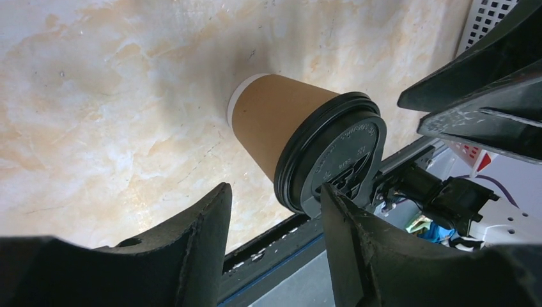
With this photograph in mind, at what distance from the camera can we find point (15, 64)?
5.31 inches

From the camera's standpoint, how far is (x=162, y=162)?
0.21 metres

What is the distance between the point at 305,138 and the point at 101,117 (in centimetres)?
12.7

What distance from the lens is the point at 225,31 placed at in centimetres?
19.1

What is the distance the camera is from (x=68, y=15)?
13.7 cm

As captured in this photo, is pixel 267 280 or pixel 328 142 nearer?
pixel 328 142

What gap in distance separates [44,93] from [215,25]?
0.11 metres

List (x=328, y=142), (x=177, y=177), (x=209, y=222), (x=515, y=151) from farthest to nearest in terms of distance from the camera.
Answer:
(x=177, y=177), (x=515, y=151), (x=328, y=142), (x=209, y=222)

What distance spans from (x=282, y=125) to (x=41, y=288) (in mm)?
142

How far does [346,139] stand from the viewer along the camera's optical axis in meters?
0.16

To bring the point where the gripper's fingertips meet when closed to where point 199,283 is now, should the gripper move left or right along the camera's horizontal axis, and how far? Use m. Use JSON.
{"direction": "left", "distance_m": 0.024}

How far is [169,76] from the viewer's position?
0.603ft

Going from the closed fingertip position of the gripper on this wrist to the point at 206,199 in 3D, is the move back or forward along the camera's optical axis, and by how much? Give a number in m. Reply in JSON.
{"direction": "back", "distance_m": 0.032}

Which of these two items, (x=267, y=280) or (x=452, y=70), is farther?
(x=267, y=280)

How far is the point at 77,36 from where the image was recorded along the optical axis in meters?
0.14

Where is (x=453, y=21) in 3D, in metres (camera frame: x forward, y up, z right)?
(0.377, 0.182, 0.246)

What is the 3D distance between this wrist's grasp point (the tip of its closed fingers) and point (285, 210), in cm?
22.1

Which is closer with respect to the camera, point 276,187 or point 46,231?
point 276,187

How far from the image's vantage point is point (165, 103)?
0.627 feet

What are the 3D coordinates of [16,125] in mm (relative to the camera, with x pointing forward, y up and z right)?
(147, 15, -139)

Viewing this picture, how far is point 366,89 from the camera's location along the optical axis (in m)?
0.33

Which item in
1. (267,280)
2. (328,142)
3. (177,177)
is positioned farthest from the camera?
(267,280)

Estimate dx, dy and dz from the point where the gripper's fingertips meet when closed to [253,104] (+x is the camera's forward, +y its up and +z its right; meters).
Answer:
(0.049, 0.054, -0.016)

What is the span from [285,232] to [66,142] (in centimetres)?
29.5

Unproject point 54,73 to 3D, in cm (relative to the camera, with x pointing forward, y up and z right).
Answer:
(14.6, 4.3, -11.8)

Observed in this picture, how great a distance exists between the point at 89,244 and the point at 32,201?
0.06 meters

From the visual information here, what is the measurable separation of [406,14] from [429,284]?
0.33m
